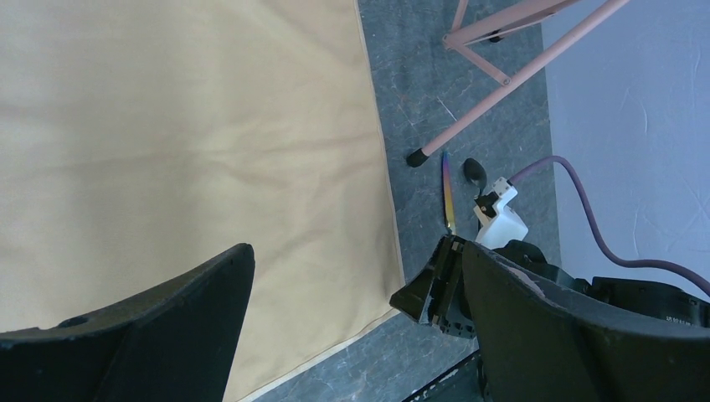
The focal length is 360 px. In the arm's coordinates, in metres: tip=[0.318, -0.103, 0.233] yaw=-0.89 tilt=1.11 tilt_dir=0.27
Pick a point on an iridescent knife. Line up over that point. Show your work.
Iridescent knife: at (450, 218)
Spot straight below the gripper: (202, 238)
Offset right in the picture ≈ 0.359 m
Offset up in the picture ≈ 0.023 m
Picture right, in the arm's axes = (cos(yaw), sin(yaw)) = (cos(-0.89), sin(-0.89)) = (0.629, -0.777)
Picture up, in the arm's axes = (-sin(yaw), cos(yaw)) = (0.777, 0.629)
Move = offset right × picture right + offset up × picture up = 0.359 × (0.629, -0.777) + 0.023 × (0.777, 0.629) = (0.244, -0.264) m
New position = tip + move = (0.318, -0.103) + (0.244, -0.264) = (0.562, -0.367) m
Distance to move = √(0.244² + (-0.264)²) = 0.359 m
Lined up already (within 0.02 m)? 0.359 ≥ 0.02, so no
